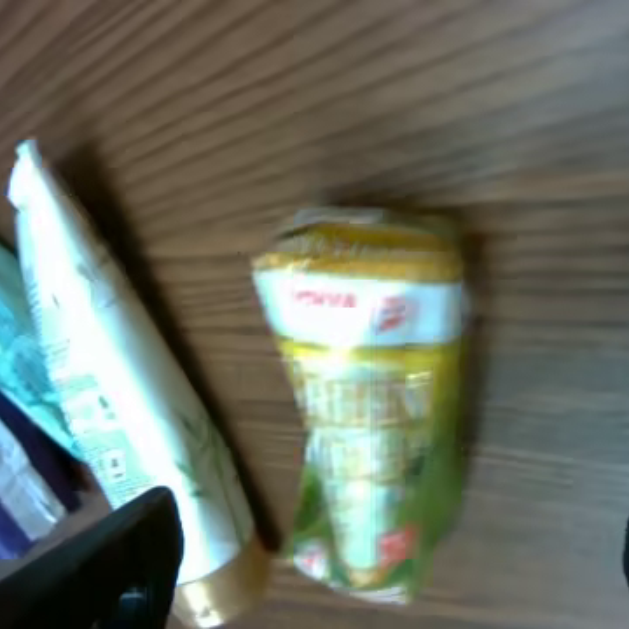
Operator: After rotating the photo 90 degrees clockwise, is the tube at (109, 378) higher or lower than the pouch at (367, 411)? Format: JSON
Robot: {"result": "higher"}
Operator: Hauling the pouch at (367, 411) over to the tube at (109, 378), which side of the pouch at (367, 411) is the trailing side, left or right? Format: JSON
Robot: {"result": "right"}
